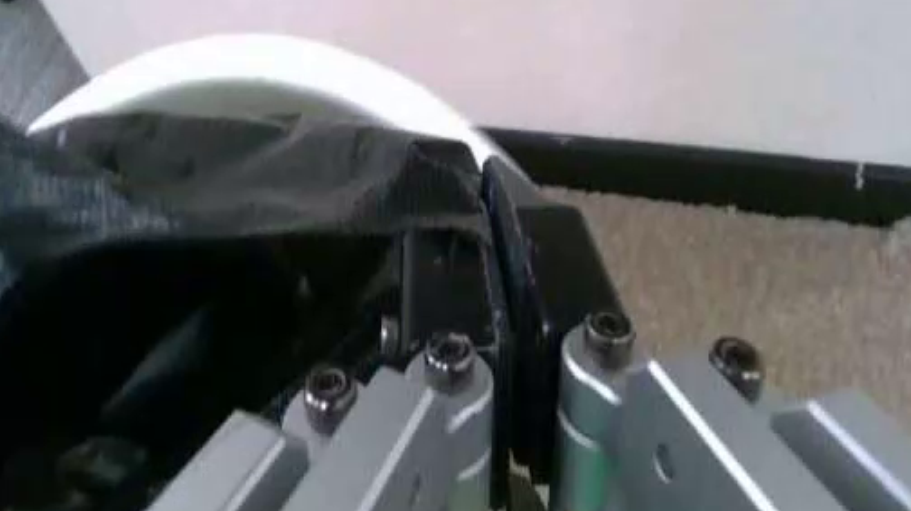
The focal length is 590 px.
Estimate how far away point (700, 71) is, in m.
0.456
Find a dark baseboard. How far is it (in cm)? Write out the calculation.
Position in the image: (787, 186)
Endpoints: (740, 209), (745, 151)
Apparent span = √((745 - 740)² + (209 - 151)²) = 58 px
Actual span ≈ 4.7 cm
Distance = focal length · actual span / apparent span = 590 · 4.7 / 58 = 47.8 cm
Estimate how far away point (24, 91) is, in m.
0.843
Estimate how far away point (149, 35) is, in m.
0.613
